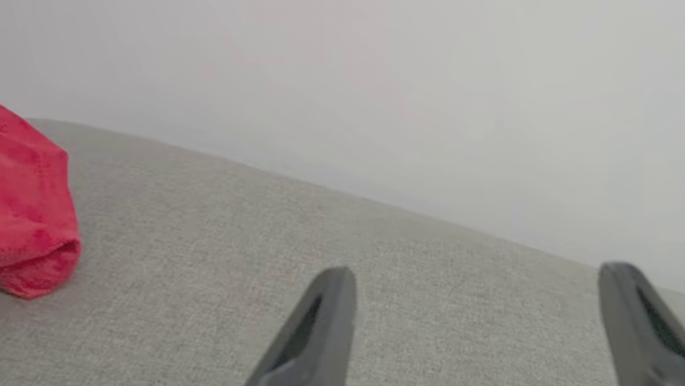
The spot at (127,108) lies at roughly 65.5 centimetres from the camera.
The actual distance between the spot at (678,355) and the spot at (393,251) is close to 33.9 centimetres.
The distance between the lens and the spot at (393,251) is 41.3 centimetres.
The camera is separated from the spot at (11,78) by 66.3 centimetres.
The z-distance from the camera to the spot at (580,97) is 57.2 centimetres.
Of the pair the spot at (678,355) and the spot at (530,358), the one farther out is the spot at (530,358).
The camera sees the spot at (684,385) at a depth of 6.7 centimetres.
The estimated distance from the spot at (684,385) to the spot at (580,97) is 55.2 centimetres.
